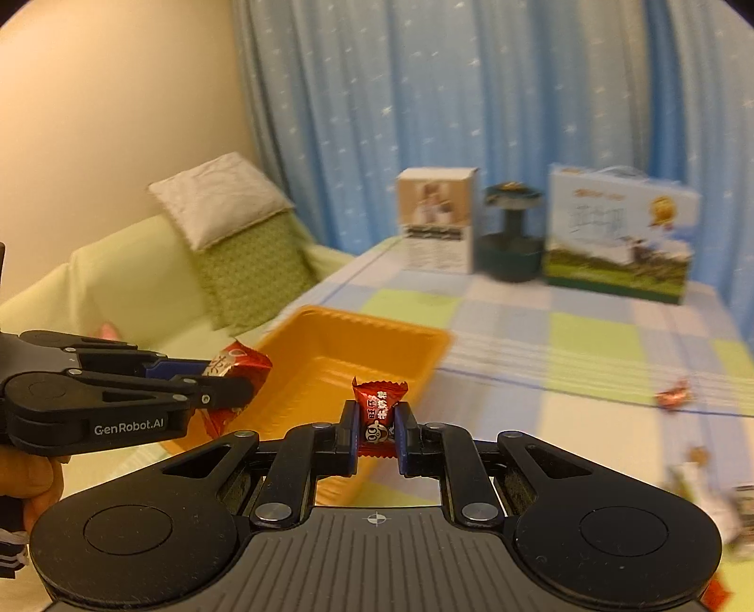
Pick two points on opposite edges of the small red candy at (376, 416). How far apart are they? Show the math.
True size ≈ 3.1 cm
Edge pixels: (373, 456), (380, 380)
Apparent size = √((380 - 373)² + (456 - 380)²) = 76 px
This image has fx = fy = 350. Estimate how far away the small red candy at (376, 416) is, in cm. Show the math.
Distance = focal length × true size / apparent size = 350 × 3.1 / 76 = 14.3 cm
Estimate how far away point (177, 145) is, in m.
1.189
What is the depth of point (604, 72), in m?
0.438
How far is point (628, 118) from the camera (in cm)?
46.5
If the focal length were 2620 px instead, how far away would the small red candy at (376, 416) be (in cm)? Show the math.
Distance = focal length × true size / apparent size = 2620 × 3.1 / 76 = 106.9 cm
